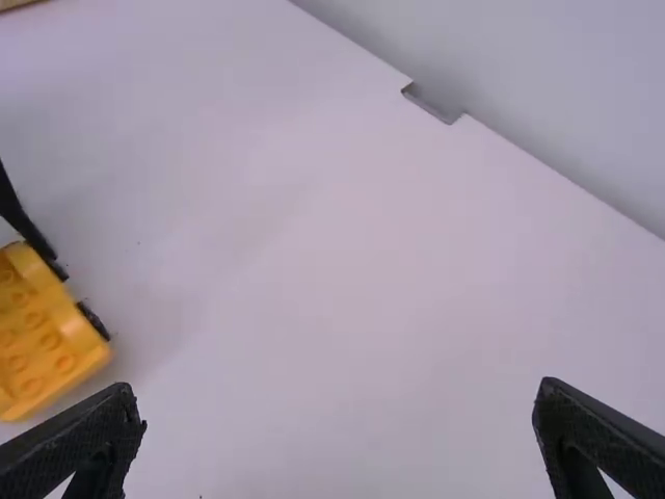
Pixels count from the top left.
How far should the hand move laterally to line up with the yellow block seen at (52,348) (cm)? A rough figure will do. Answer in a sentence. Centering the tool tip on the yellow block seen at (52,348) calls for a sideways translation of 16 cm left.
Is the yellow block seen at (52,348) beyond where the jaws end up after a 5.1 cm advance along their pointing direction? yep
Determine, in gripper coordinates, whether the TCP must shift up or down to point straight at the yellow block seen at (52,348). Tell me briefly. Shift down.
